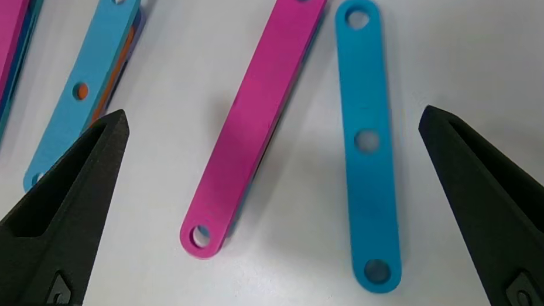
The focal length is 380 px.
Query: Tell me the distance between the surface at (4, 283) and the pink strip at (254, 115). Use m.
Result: About 0.109 metres.
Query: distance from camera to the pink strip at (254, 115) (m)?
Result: About 0.159 metres.
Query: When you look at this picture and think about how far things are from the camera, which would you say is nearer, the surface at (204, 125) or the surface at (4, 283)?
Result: The surface at (4, 283).
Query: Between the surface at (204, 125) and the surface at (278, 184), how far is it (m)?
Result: About 0.044 metres.
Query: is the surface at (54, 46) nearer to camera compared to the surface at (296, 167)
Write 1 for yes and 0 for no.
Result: 0
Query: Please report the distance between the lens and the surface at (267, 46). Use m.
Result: About 0.158 metres.
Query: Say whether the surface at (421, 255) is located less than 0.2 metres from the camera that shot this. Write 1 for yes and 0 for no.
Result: 1
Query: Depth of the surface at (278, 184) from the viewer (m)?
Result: About 0.166 metres.
